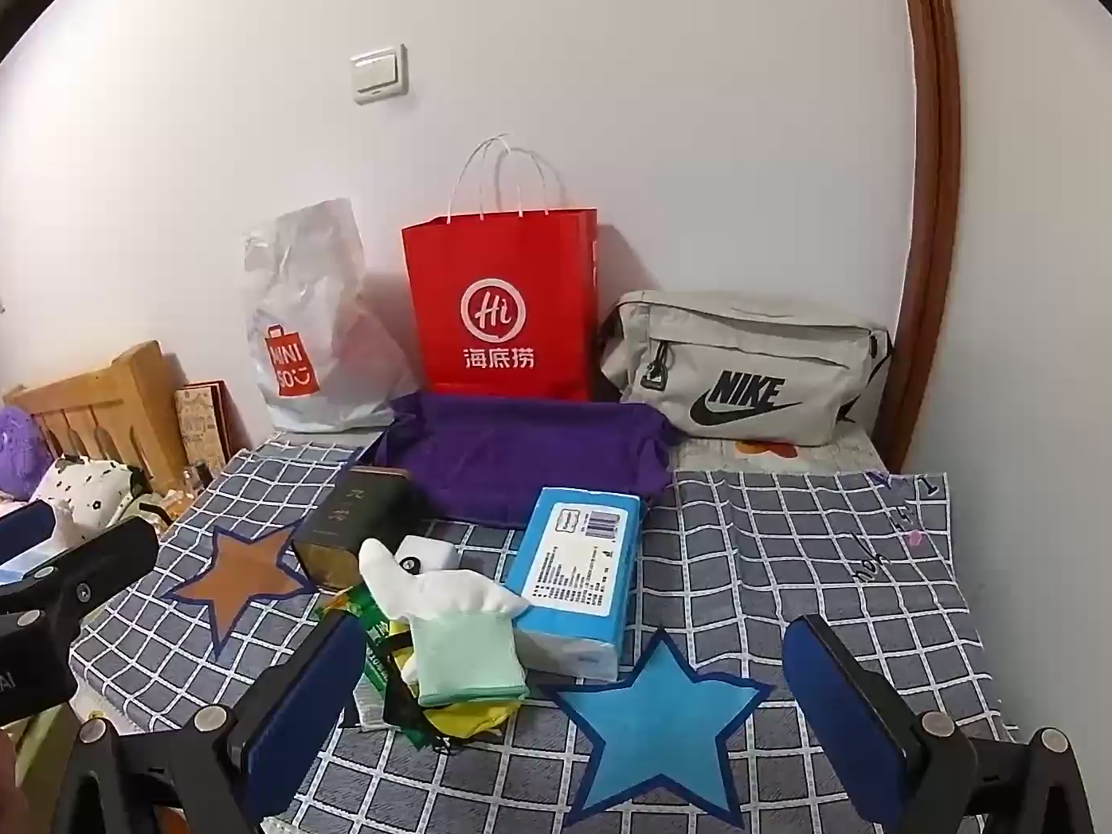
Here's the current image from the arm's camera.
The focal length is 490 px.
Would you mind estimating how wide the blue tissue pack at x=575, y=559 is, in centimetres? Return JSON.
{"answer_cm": 9.1}
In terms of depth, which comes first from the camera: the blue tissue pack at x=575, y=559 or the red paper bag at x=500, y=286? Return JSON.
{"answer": "blue tissue pack"}
